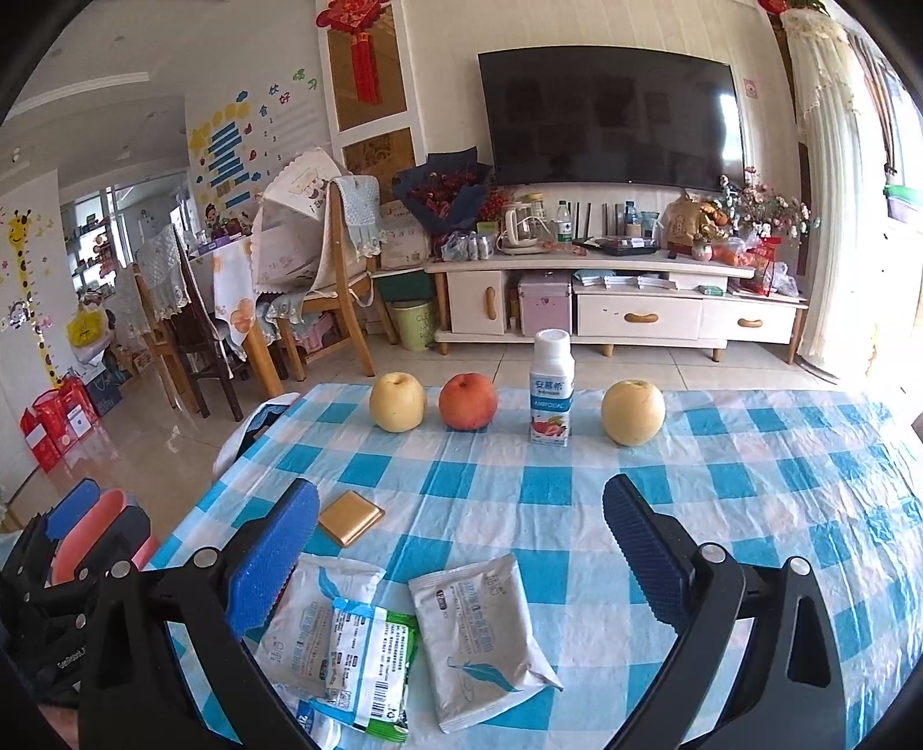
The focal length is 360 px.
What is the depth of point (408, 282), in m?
1.638
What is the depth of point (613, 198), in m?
1.395
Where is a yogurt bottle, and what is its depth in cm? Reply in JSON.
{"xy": [552, 366], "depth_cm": 37.7}
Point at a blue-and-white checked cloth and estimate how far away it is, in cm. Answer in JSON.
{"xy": [491, 501], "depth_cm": 36.4}
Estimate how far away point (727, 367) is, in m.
1.288
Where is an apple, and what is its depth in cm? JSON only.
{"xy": [469, 397], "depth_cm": 44.7}
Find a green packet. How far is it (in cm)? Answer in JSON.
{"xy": [373, 641], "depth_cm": 21.1}
